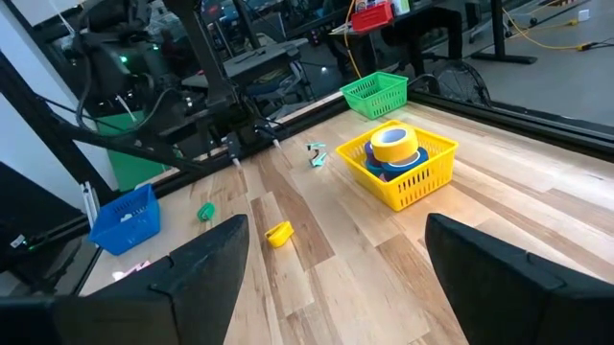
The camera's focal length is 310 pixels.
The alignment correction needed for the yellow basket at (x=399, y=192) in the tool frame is 3.8 inches to the right and 4.0 inches down.
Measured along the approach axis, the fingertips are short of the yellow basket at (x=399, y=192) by 10.0 inches.
